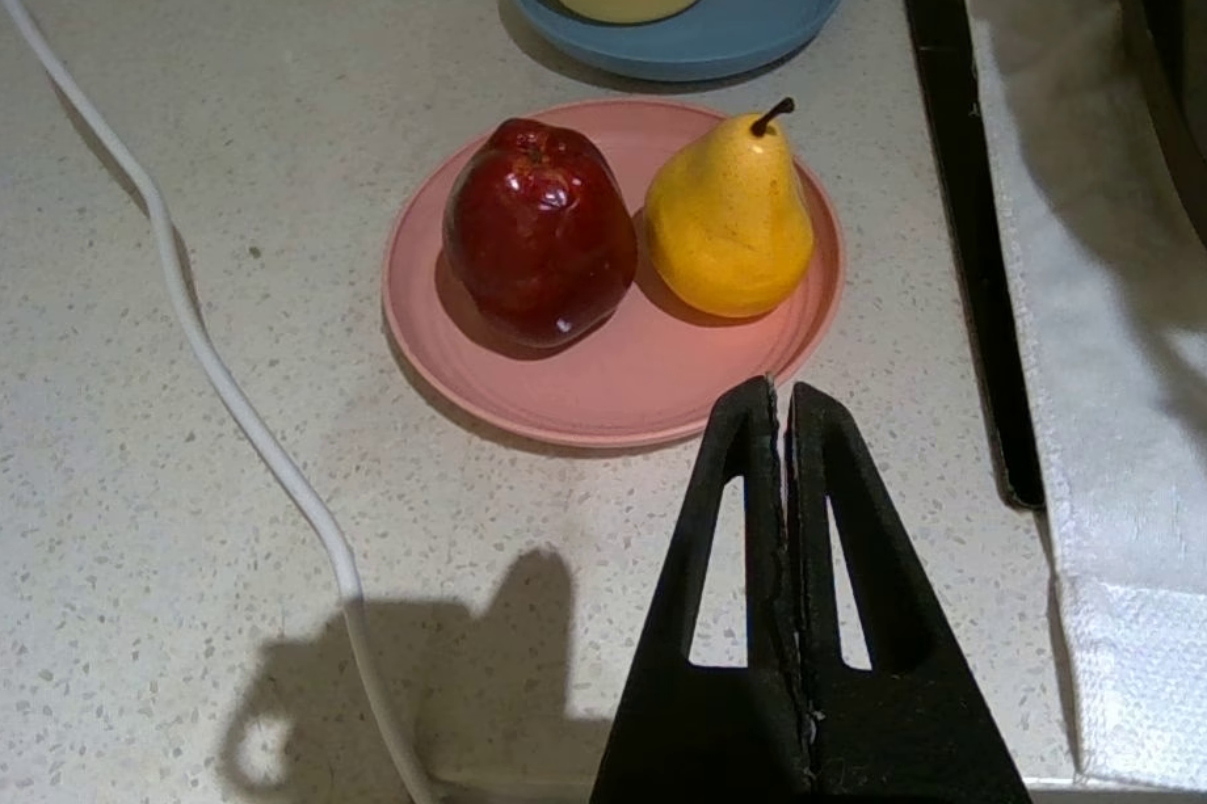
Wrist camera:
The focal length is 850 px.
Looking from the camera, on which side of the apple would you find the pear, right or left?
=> Right.
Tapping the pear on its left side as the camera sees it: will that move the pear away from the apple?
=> Yes.
